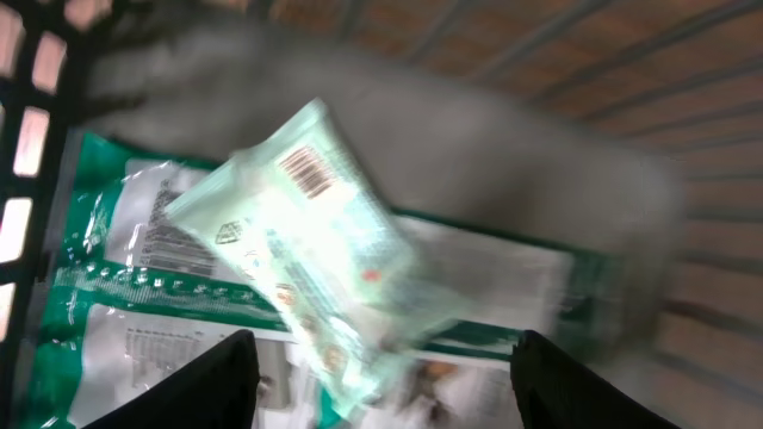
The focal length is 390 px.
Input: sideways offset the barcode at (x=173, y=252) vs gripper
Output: 94 mm to the left or so.
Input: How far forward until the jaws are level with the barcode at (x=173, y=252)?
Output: Close to 77 mm.
